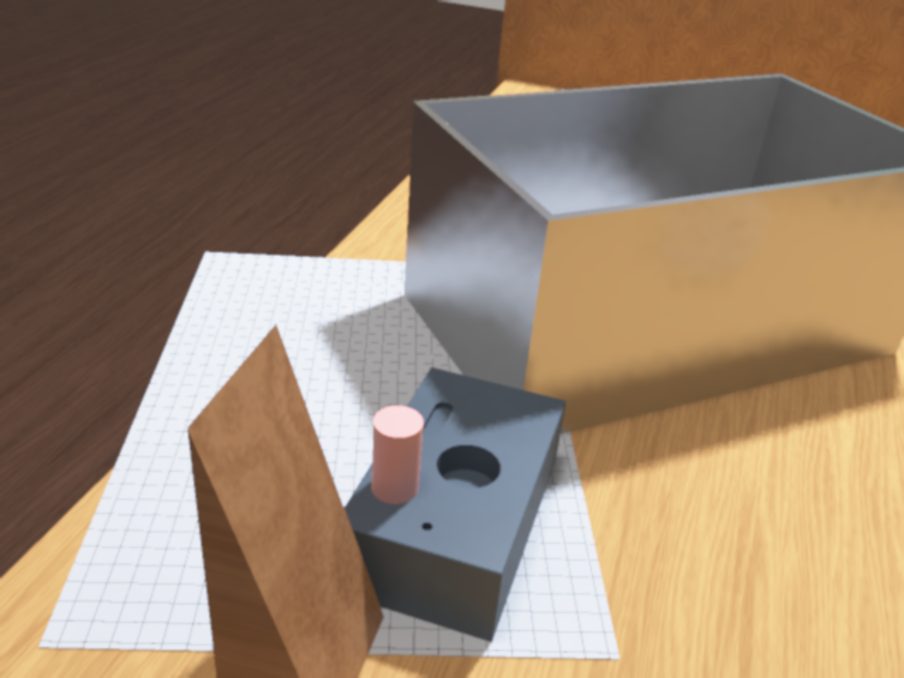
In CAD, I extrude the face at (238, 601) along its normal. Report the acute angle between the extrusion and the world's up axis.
~90°
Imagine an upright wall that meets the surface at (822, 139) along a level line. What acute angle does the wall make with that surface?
~0°
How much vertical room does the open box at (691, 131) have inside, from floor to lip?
~132 millimeters
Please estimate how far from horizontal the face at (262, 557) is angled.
~72°
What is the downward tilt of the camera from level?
~33°
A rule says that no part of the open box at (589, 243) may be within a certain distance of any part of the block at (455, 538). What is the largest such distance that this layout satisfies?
~6 millimeters
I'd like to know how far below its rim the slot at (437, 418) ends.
~4 millimeters
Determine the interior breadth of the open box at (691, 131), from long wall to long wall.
~158 millimeters
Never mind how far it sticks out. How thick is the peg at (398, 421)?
~21 millimeters
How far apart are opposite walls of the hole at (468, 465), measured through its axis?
~30 millimeters
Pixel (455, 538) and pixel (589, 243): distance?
~158 millimeters
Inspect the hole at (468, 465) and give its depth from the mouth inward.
~16 millimeters
